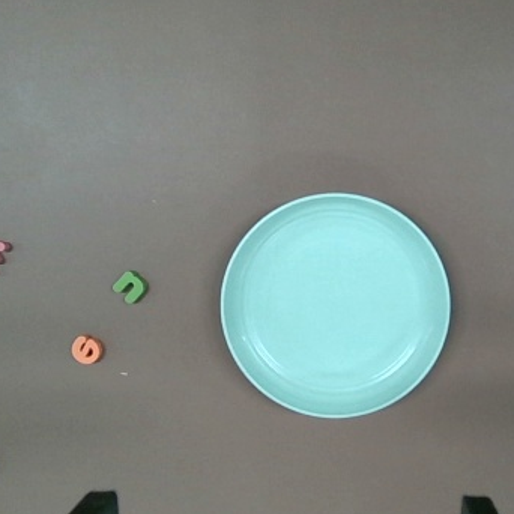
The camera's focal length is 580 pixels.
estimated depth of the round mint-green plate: 52.0 cm
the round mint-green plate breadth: 19.8 cm
